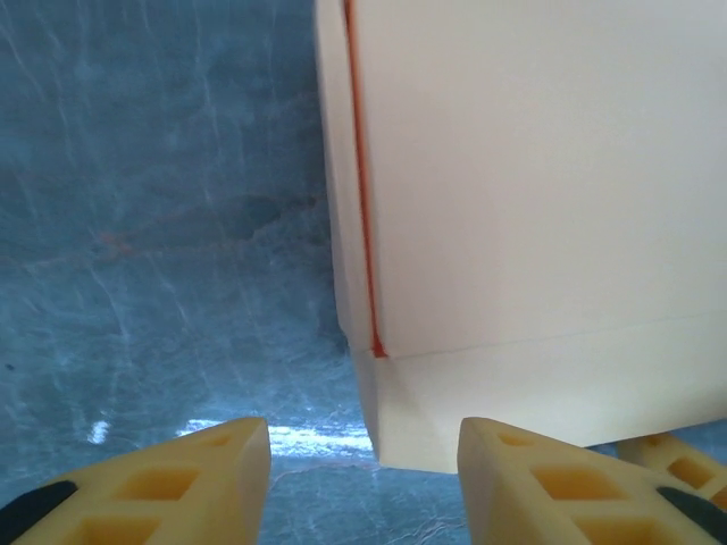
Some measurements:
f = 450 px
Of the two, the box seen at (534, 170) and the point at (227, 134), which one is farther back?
the point at (227, 134)
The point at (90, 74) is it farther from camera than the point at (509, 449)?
yes
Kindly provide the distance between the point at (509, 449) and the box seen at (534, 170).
6.3 cm
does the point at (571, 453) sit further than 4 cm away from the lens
yes
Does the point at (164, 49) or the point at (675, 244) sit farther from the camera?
the point at (164, 49)
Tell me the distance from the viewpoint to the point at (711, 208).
11.9 cm
